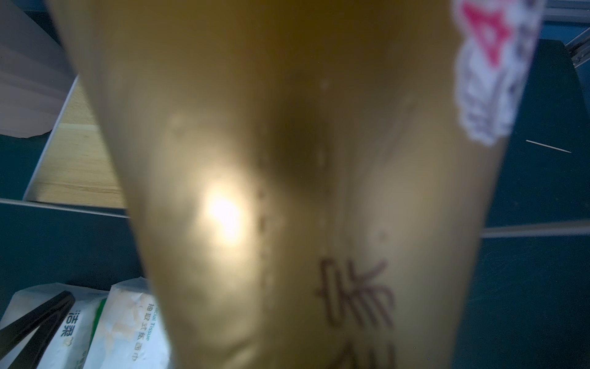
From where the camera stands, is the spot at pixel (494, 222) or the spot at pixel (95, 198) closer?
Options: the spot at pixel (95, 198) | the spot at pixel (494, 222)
the spot at pixel (95, 198)
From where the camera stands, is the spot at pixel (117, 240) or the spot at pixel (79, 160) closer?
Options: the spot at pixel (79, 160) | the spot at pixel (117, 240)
the spot at pixel (79, 160)
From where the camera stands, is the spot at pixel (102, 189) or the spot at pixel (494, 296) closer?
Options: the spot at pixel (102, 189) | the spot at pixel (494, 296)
the spot at pixel (102, 189)
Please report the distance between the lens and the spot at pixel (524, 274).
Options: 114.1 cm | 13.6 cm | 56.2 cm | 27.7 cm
27.7 cm
